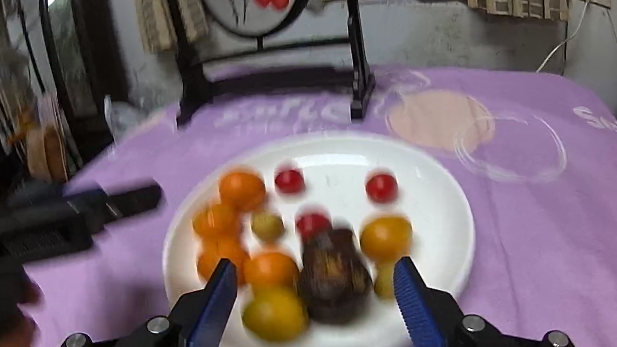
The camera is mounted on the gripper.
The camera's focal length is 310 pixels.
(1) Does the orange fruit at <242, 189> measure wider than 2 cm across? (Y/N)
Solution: Y
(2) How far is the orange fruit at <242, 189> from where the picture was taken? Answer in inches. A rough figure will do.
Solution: around 11 in
